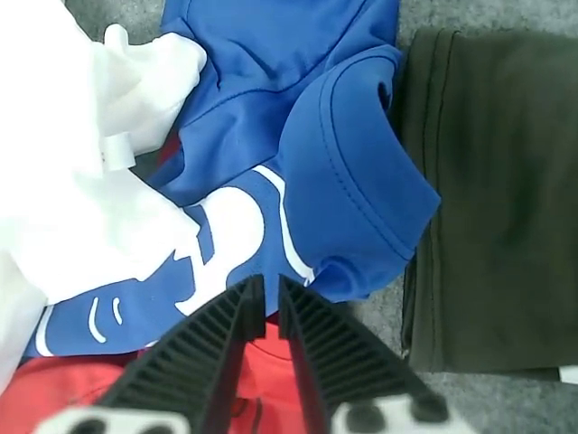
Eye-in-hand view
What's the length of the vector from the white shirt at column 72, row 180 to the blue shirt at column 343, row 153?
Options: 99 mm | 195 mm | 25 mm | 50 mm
99 mm
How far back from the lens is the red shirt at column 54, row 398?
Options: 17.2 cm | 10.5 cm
17.2 cm
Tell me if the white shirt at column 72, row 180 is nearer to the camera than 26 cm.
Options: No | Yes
Yes
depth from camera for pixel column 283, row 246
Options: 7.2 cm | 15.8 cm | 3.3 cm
15.8 cm
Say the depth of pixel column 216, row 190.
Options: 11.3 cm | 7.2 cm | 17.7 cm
17.7 cm
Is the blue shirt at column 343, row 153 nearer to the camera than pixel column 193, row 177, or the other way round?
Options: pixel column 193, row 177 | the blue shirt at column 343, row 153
the blue shirt at column 343, row 153
